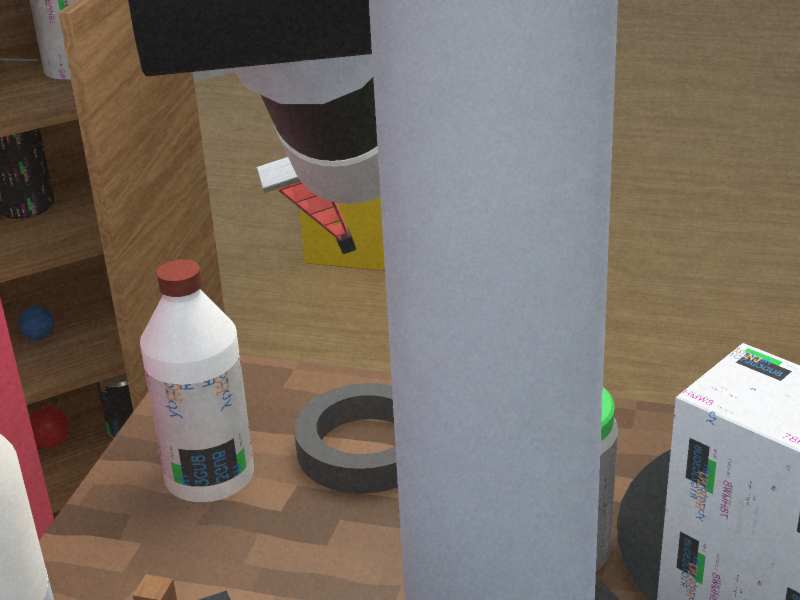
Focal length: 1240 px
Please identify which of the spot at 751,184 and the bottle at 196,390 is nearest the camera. the bottle at 196,390
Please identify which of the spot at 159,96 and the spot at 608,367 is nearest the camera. the spot at 159,96
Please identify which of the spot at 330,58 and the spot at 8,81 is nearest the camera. the spot at 330,58
